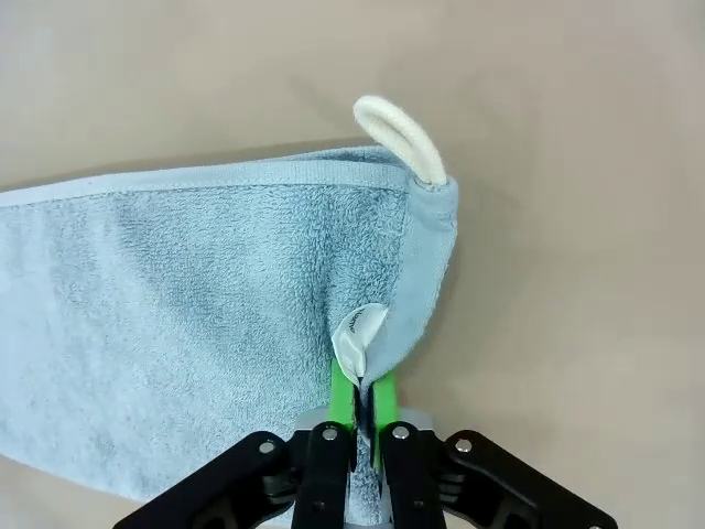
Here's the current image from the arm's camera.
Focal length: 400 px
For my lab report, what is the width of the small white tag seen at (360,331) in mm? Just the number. 12
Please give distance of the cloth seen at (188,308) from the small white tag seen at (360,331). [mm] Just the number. 67
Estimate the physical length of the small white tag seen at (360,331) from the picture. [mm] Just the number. 24
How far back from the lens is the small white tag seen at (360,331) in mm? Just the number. 130
